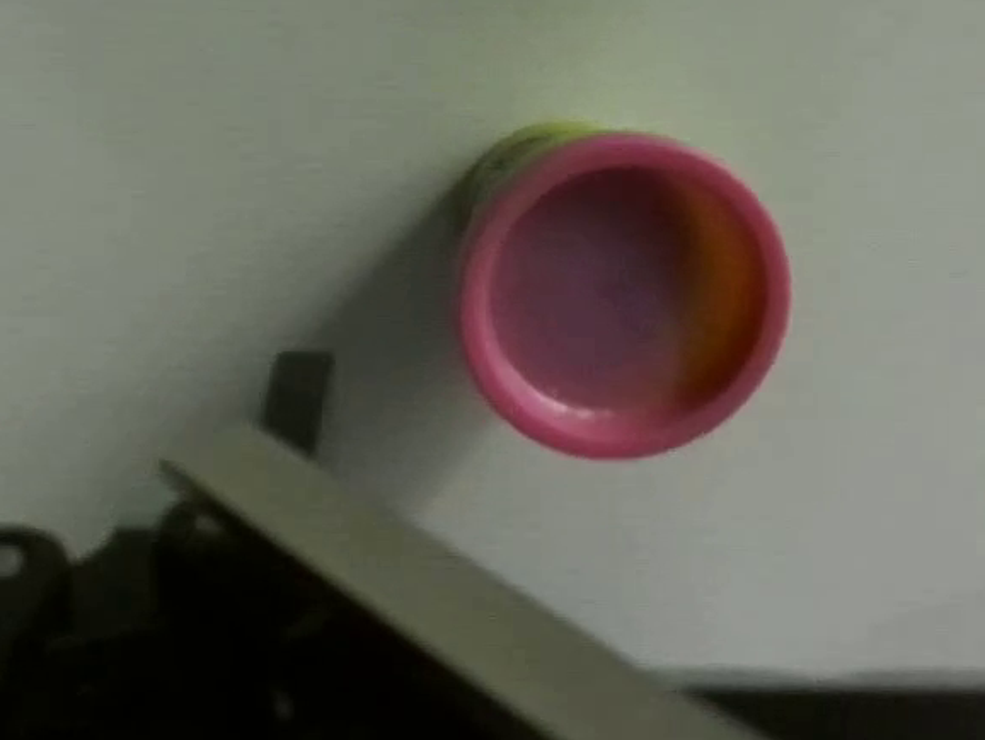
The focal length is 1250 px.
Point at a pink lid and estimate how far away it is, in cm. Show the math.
Position in the image: (624, 260)
Edges: (503, 414), (737, 180)
Size in the image = sqrt((737 - 503)^2 + (414 - 180)^2) = 331 px
Actual size: about 4.8 cm
Depth = focal length * actual size / size in the image = 1250 * 4.8 / 331 = 18.1 cm
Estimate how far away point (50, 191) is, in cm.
22.3
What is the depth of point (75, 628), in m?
0.102
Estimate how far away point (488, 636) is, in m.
0.086
